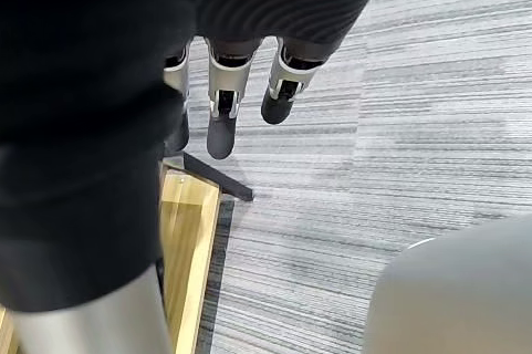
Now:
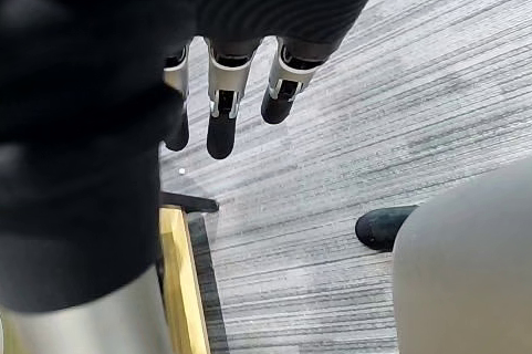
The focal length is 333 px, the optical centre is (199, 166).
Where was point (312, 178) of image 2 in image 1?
[359, 209]
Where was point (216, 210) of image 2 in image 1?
[249, 200]
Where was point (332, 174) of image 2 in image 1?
[382, 213]
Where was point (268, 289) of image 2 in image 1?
[272, 293]
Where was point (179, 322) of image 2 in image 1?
[179, 291]
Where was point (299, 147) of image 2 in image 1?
[358, 173]
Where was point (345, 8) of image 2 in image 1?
on the gripper
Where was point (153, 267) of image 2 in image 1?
on the gripper
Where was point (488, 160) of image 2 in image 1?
out of view
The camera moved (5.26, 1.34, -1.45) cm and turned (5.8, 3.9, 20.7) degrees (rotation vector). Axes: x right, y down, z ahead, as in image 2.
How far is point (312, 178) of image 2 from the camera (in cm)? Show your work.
Match in image 1: (359, 209)
Lens distortion: small
With the camera's turn undone = (359, 209) rotated by (-5.8, -3.9, -20.7) degrees = (344, 187)
Disparity in x = 344 - 312 = 32 px
Pixels from centre = 344 - 199 = 145 px
Depth = (focal length · move right - pixels from centre · move ahead) / disparity = (333 · 5.26 - 145 · (-1.45)) / 32 = (1751.58 - (-210.25)) / 32 = 1961.83 / 32 = 61.3 cm
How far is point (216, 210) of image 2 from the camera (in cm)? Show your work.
Match in image 1: (249, 200)
Lens distortion: small
With the camera's turn undone = (249, 200) rotated by (-5.8, -3.9, -20.7) degrees = (242, 217)
Disparity in x = 242 - 216 = 26 px
Pixels from centre = 242 - 199 = 43 px
Depth = (focal length · move right - pixels from centre · move ahead) / disparity = (333 · 5.26 - 43 · (-1.45)) / 26 = (1751.58 - (-62.35)) / 26 = 1813.93 / 26 = 69.8 cm
